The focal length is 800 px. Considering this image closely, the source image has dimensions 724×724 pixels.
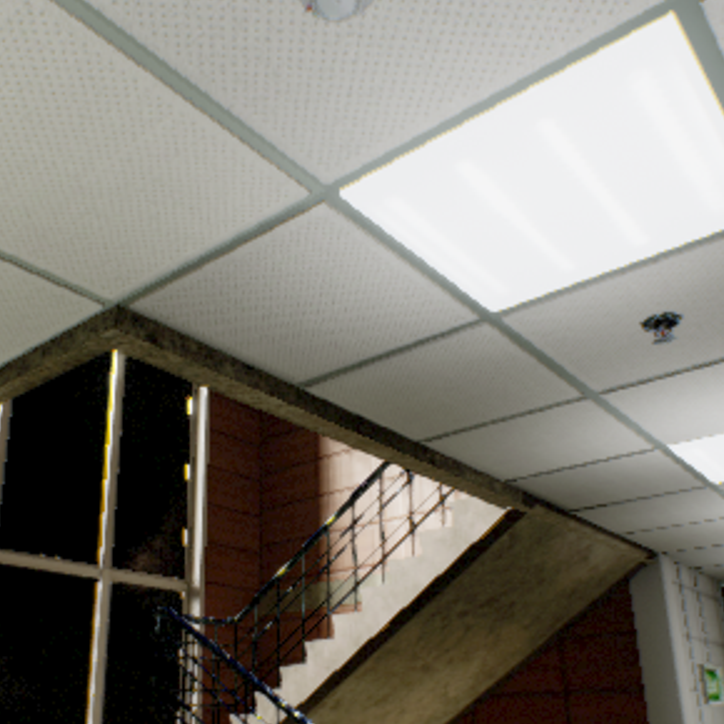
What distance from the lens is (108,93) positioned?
2036 mm

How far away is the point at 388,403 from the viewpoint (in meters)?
3.89

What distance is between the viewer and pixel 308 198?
8.10ft

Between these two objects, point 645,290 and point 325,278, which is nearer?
point 325,278

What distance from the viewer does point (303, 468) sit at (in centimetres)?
1033

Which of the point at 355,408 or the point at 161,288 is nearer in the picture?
the point at 161,288

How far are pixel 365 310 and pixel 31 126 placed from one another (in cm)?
136

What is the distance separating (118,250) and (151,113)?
25.6 inches

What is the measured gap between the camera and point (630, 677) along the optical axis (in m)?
7.07

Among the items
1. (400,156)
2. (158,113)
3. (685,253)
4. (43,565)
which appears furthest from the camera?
(43,565)

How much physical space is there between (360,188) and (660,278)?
1.20 meters

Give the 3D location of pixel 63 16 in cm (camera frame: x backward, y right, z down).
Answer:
(-183, -66, -75)

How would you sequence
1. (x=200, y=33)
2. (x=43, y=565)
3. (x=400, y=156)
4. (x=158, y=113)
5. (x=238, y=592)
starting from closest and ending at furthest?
(x=200, y=33)
(x=158, y=113)
(x=400, y=156)
(x=43, y=565)
(x=238, y=592)

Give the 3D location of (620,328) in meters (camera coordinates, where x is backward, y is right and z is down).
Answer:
(-3.29, 1.01, -0.11)

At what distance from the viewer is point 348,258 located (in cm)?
274

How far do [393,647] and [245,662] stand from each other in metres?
4.20

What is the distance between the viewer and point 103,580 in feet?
27.4

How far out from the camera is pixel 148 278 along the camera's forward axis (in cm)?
279

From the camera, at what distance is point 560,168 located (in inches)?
94.1

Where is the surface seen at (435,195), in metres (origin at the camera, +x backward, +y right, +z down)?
(-2.47, 0.21, -0.47)

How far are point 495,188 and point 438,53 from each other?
1.80ft

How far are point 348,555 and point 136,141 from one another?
308 inches

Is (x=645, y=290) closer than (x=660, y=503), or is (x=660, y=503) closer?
(x=645, y=290)
